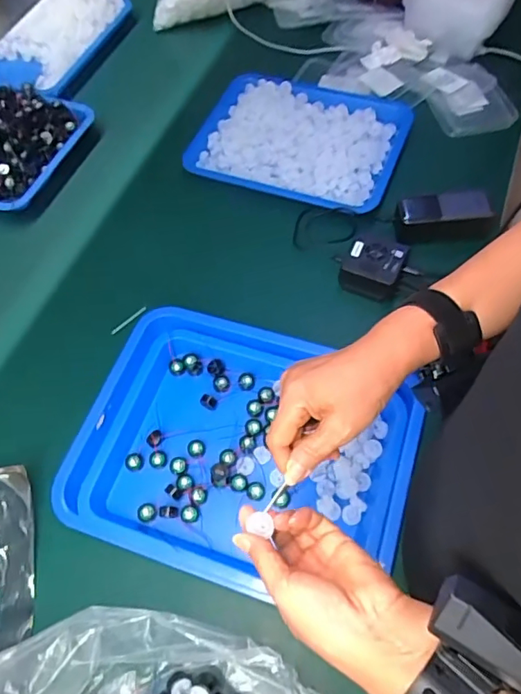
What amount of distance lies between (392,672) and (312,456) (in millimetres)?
147

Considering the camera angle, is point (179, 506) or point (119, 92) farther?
point (119, 92)

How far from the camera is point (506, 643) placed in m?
0.266

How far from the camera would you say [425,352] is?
387 mm

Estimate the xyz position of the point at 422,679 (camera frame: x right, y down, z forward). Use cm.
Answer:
(8.9, 18.2, 28.1)

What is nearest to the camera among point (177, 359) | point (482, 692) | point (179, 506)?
point (482, 692)

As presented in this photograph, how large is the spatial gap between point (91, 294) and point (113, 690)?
0.510 metres

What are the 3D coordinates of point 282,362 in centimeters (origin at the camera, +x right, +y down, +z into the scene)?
(2.8, 2.0, 65.8)

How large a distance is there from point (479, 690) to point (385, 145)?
77.3 centimetres

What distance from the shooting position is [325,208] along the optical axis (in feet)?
2.560

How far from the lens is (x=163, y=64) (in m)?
0.972

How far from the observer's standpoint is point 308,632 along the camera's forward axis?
1.055 feet

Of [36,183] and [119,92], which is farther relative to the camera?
[119,92]

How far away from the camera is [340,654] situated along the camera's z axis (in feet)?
1.015

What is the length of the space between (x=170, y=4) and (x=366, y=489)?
36.18 inches

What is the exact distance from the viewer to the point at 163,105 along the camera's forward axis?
0.963 metres

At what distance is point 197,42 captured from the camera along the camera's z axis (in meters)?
0.990

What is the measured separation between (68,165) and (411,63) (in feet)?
2.064

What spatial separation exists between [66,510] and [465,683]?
447 millimetres

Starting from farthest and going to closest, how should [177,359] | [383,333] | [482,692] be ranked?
[177,359]
[383,333]
[482,692]

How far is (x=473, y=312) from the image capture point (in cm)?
38.8

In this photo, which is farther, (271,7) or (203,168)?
(271,7)

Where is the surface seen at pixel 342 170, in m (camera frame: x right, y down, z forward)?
(0.130, -0.278, 0.808)
